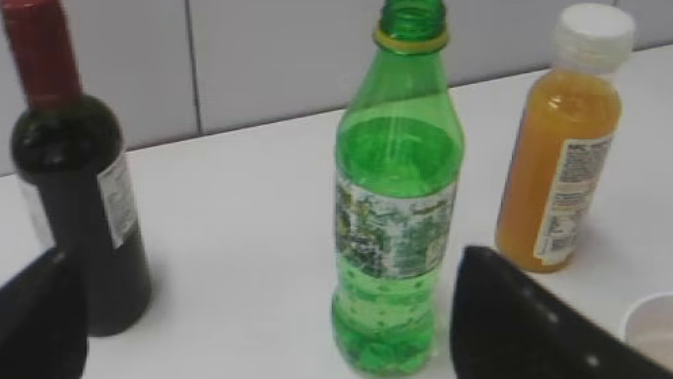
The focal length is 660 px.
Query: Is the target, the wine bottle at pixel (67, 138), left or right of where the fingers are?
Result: The answer is left.
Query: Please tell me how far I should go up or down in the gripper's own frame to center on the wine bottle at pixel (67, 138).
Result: Move the gripper 0.048 m down.
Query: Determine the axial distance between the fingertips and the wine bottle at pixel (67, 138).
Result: Close to 0.195 m.
